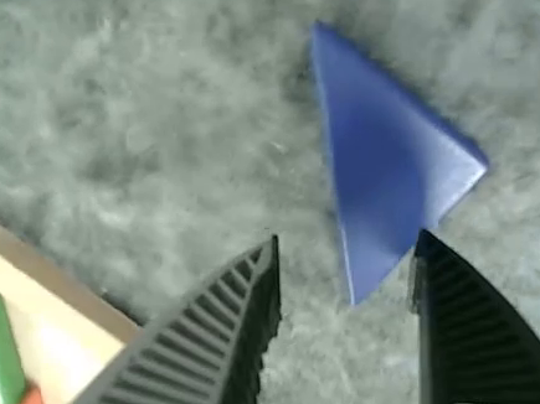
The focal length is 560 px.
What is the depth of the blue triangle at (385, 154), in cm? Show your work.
True size ≈ 3.0 cm
Edge pixels: (330, 164), (472, 140)
Size in the image = √((472 − 330)² + (164 − 140)²) = 144 px
Depth = focal length × true size / size in the image = 560 × 3.0 / 144 = 11.7 cm
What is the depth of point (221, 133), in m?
0.127
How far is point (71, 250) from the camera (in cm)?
13.9
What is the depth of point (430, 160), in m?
0.118
